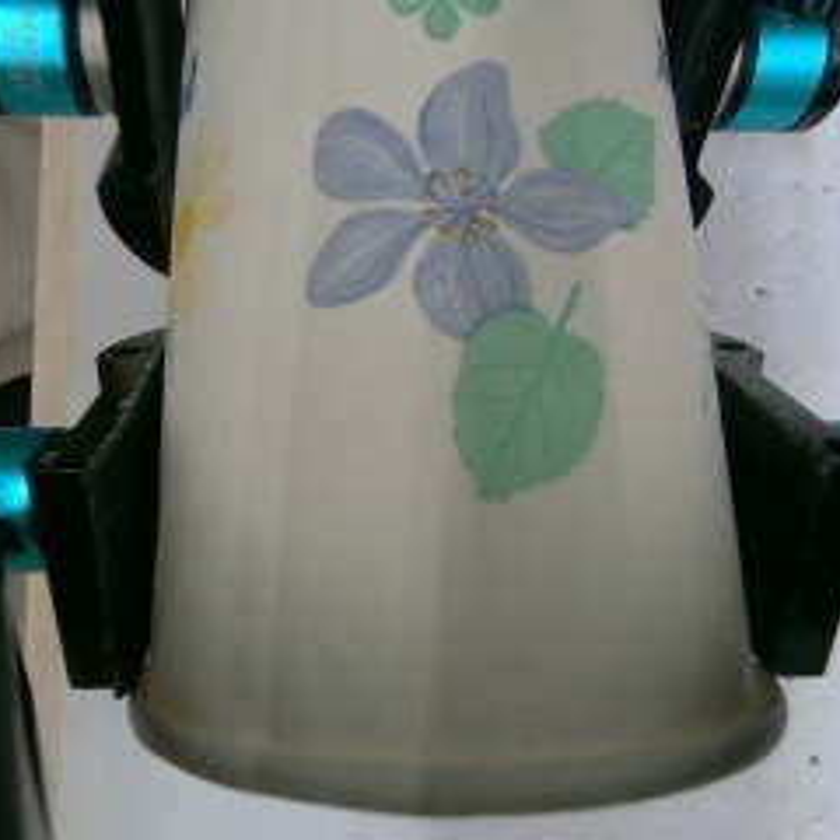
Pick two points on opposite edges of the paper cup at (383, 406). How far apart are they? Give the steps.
True size: about 5.4 cm
Edge pixels: (166, 406), (719, 406)
Apparent size = 719 - 166 = 553 px
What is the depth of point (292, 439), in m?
0.065
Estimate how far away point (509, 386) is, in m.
0.063
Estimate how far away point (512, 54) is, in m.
0.061
